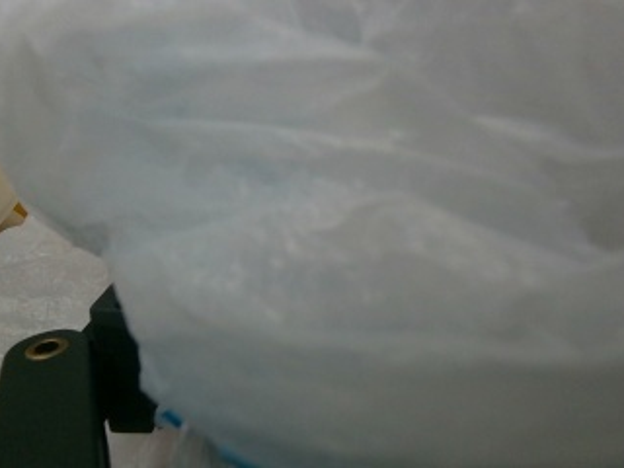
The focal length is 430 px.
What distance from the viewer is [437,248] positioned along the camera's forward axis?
0.13m

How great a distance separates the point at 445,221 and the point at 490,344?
42mm

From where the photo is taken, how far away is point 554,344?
0.11 m

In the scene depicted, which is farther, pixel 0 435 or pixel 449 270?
pixel 449 270

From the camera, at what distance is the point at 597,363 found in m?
0.10

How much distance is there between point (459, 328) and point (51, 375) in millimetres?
91

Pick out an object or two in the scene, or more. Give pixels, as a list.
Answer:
- bag (392,223)

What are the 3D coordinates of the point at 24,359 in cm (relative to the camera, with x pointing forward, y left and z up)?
(6.4, 4.4, -1.9)

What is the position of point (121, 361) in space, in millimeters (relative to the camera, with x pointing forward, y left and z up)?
(72, 33, -22)

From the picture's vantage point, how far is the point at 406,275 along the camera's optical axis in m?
0.12

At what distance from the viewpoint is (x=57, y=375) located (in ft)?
0.20

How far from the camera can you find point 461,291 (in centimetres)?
11.7

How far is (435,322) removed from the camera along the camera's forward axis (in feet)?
0.36

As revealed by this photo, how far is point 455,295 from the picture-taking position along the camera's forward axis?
0.12 m

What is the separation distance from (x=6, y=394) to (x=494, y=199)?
5.62 inches

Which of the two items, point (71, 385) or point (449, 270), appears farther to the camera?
point (449, 270)
